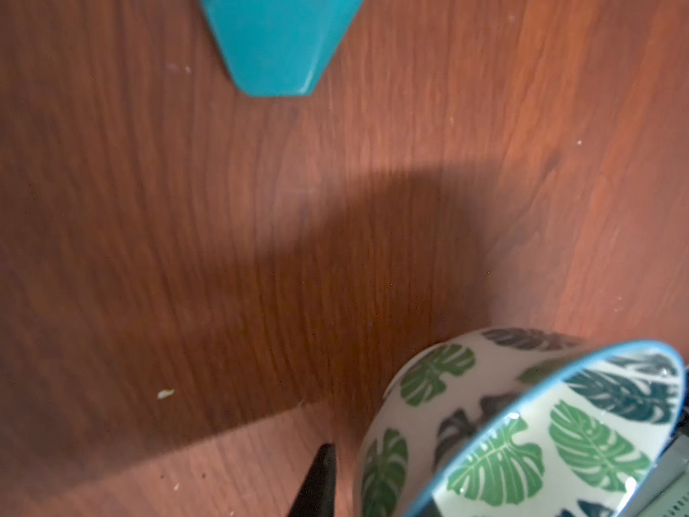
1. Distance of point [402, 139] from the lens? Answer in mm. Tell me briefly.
In camera coordinates, point [402, 139] has a depth of 85 mm.
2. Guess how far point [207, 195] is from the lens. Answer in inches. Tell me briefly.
From the viewpoint of this photo, point [207, 195] is 3 in away.
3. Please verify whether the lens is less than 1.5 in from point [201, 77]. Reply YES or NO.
NO
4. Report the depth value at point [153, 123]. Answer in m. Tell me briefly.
The distance between the lens and point [153, 123] is 0.06 m.
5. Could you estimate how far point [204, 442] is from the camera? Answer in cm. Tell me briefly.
Relative to the camera, point [204, 442] sits at a depth of 9 cm.
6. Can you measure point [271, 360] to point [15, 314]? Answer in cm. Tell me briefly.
Point [271, 360] and point [15, 314] are 5 cm apart.
